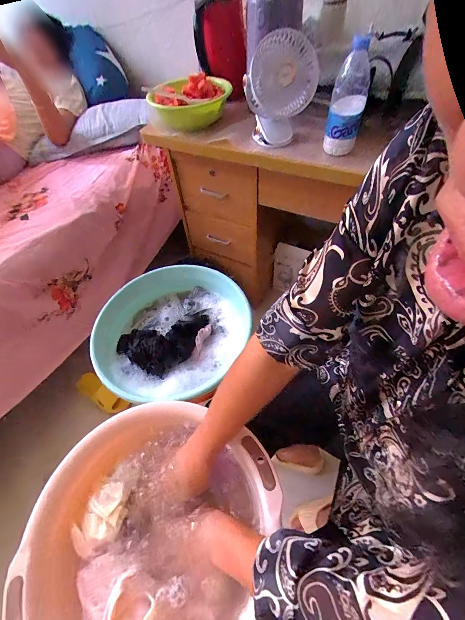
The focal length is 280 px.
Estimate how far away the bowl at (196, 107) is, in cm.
88.4
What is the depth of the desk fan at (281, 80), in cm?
69.3
